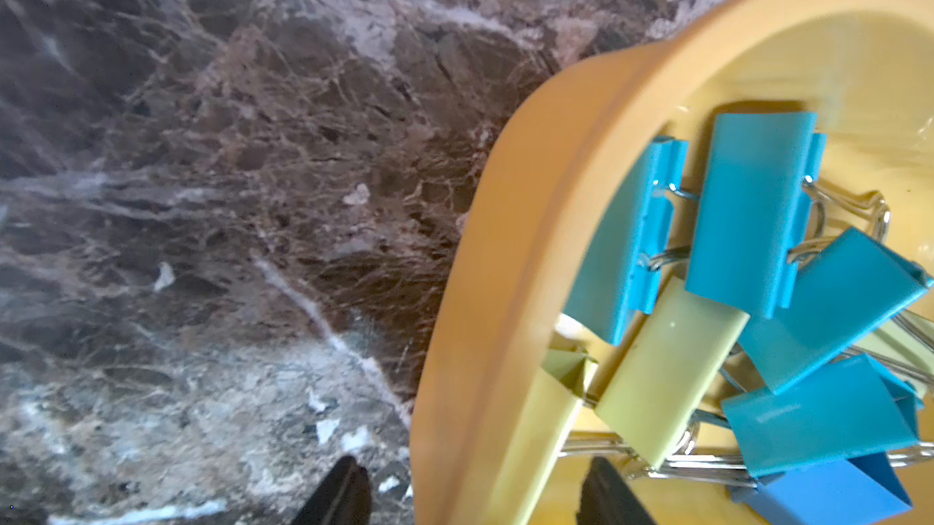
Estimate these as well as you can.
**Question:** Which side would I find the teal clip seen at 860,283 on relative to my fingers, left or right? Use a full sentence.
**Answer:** To reach the teal clip seen at 860,283, the hand has to go right.

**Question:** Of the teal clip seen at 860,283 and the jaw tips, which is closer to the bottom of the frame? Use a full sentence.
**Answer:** The jaw tips are nearer the bottom of the frame than the teal clip seen at 860,283.

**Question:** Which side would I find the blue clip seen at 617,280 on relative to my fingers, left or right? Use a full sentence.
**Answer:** To reach the blue clip seen at 617,280, the hand has to go right.

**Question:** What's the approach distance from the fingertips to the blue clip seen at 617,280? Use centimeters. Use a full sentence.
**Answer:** Depth-wise, along the approach, the blue clip seen at 617,280 lies in front of the fingers by 3.6 cm.

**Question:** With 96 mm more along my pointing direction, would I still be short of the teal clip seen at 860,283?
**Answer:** no

